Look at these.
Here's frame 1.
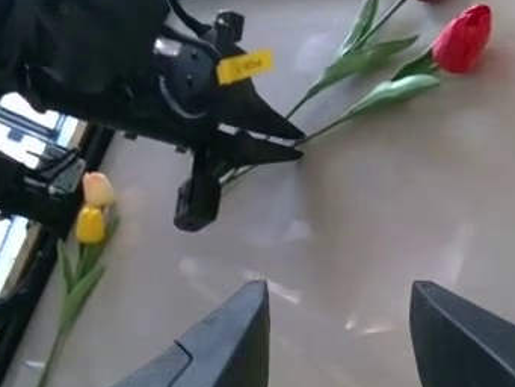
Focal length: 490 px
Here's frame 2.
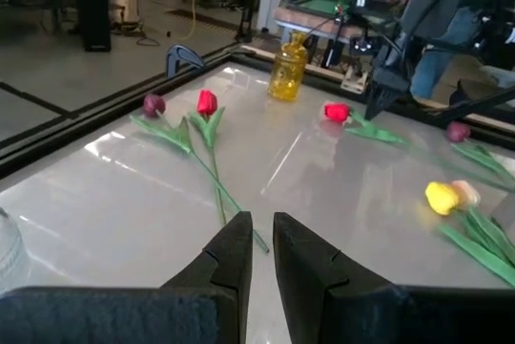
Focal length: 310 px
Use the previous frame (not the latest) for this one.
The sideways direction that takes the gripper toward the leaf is right.
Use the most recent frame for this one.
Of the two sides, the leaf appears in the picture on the left.
